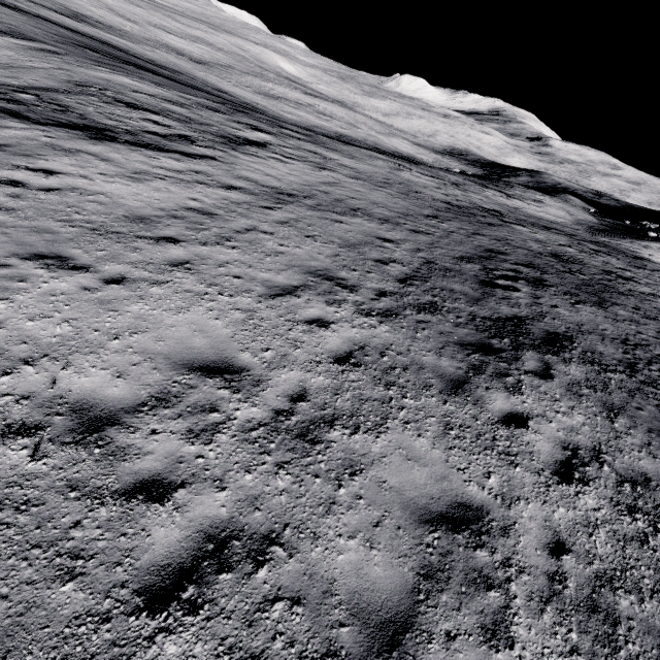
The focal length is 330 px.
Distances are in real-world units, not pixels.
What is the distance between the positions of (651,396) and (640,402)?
0.66 meters

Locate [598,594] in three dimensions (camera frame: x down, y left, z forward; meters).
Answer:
(3.32, -3.37, 4.14)

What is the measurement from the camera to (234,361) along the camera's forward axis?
5559 mm

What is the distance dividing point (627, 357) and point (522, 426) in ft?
18.7

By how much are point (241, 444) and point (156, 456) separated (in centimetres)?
105

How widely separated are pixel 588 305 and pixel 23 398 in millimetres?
14812

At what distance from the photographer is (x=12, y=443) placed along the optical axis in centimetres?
382

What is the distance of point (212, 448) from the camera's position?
4.41 meters

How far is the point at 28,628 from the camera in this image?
9.19ft

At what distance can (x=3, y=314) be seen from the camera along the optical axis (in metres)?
5.02

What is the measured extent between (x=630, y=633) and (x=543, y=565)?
1011 millimetres

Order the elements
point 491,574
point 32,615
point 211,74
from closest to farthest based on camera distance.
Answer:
point 32,615, point 491,574, point 211,74

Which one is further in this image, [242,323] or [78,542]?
[242,323]

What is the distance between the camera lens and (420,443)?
17.1 feet

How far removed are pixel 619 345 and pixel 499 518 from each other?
7985 mm

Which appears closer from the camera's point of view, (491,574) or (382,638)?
(382,638)

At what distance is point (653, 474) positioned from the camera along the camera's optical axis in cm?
575

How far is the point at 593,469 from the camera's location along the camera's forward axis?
5.56 metres

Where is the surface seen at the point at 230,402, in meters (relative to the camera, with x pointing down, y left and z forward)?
(1.09, 1.50, 4.96)

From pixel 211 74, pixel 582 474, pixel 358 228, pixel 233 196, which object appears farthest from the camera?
pixel 211 74

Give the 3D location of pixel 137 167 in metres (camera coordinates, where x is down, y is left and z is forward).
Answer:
(-5.04, 5.97, 10.25)

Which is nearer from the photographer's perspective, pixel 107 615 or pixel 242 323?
pixel 107 615

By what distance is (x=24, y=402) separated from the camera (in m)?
4.18
